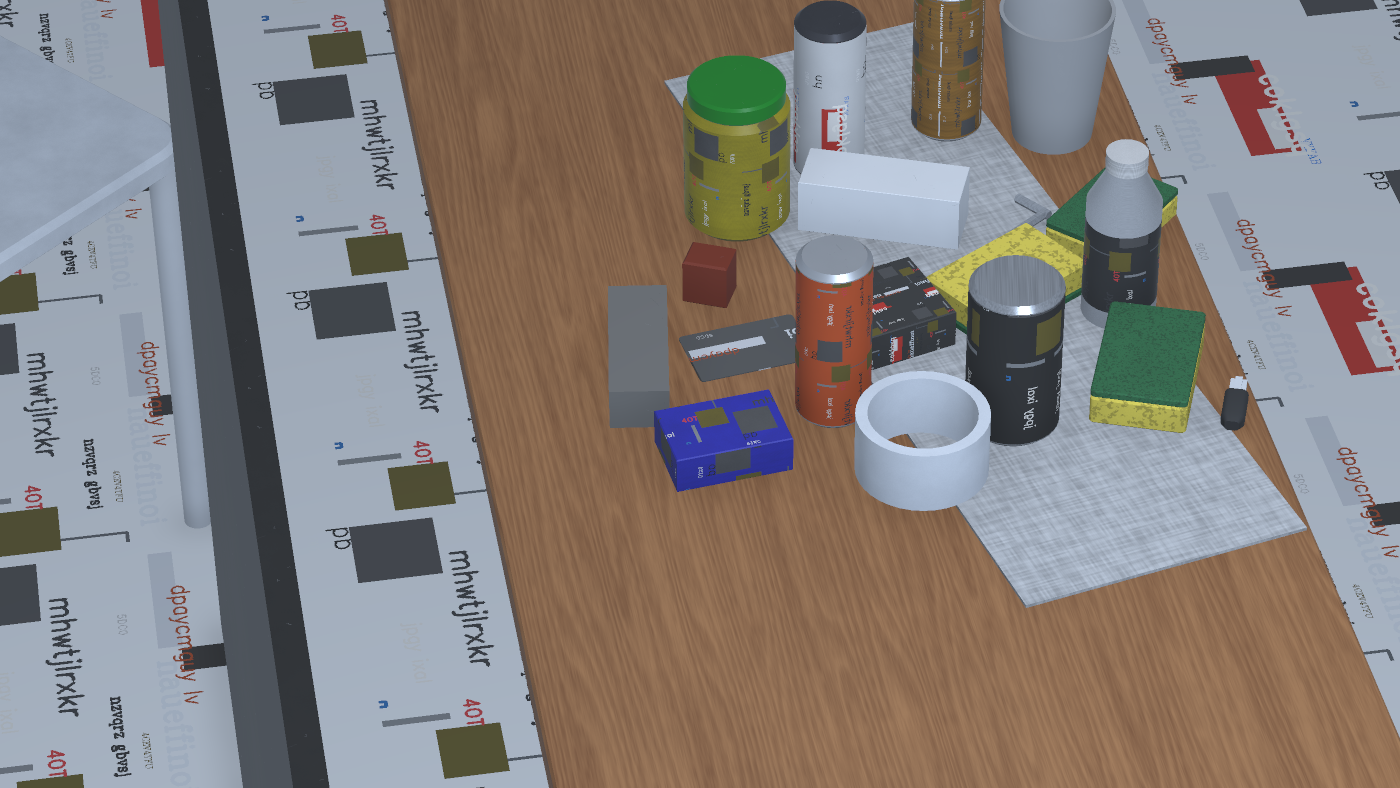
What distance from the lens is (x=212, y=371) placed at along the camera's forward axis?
3.408 m

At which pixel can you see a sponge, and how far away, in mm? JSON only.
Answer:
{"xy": [1147, 367], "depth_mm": 3161}

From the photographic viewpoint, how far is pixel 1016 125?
11.206 feet

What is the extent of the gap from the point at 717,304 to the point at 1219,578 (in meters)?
0.449

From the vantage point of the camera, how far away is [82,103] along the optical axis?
4.243 metres

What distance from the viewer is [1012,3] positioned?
3.392 metres

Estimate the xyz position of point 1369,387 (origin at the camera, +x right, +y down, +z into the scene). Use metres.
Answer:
(0.682, -0.007, 4.628)

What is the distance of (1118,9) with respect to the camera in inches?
203.49

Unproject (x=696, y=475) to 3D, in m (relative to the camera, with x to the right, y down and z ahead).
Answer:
(-0.002, 0.056, 3.105)

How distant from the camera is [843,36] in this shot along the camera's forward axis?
10.830 ft

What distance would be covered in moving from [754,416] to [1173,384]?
292mm

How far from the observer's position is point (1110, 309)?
10.541 feet

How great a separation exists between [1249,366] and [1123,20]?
638 millimetres

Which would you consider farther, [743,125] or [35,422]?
[35,422]

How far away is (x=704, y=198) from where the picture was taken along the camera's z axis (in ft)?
10.850

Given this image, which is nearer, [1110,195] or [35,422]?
[1110,195]

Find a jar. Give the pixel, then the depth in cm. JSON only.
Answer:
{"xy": [736, 148], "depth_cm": 326.9}

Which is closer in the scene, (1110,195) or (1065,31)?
(1110,195)

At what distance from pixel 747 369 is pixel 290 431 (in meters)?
1.448
